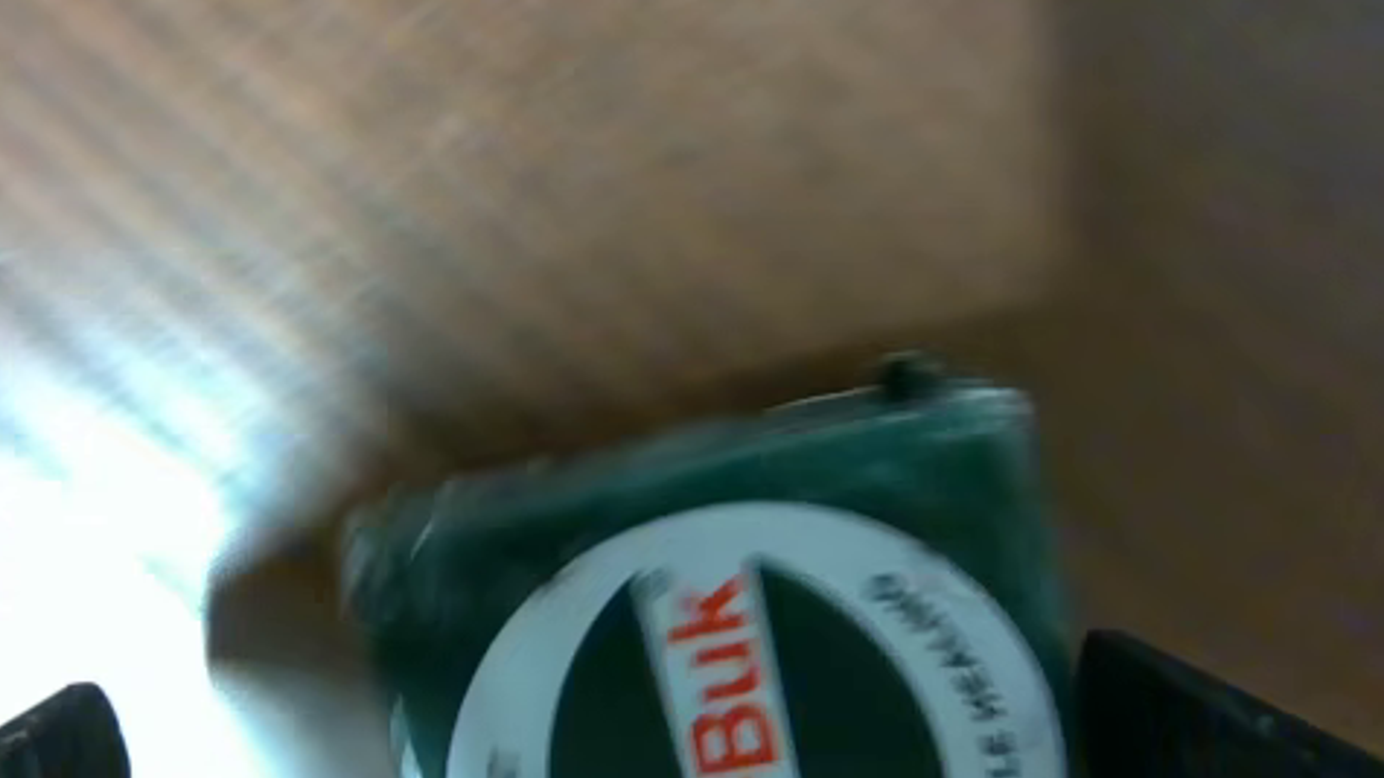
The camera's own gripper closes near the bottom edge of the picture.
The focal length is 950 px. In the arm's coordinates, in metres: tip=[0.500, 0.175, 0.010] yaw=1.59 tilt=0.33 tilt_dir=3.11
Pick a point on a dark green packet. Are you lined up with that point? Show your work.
Dark green packet: at (721, 630)
Going straight down, the gripper lands at: (563, 741)
Offset right in the image ~ 0.014 m
Offset up in the image ~ 0.015 m
Image right, in the arm's axes = (cos(yaw), sin(yaw)) = (cos(1.59), sin(1.59)) = (-0.019, 1.000)
Image up, in the arm's axes = (-sin(yaw), cos(yaw)) = (-1.000, -0.019)
Move = offset right * image right + offset up * image up = 0.014 * (-0.019, 1.000) + 0.015 * (-1.000, -0.019) = (-0.015, 0.014) m
Goal = tip + move = (0.500, 0.175) + (-0.015, 0.014) = (0.485, 0.189) m
Length of the move = sqrt((-0.015)**2 + 0.014**2) = 0.021 m
Lined up (within 0.02 m)? 0.021 >= 0.02, so no
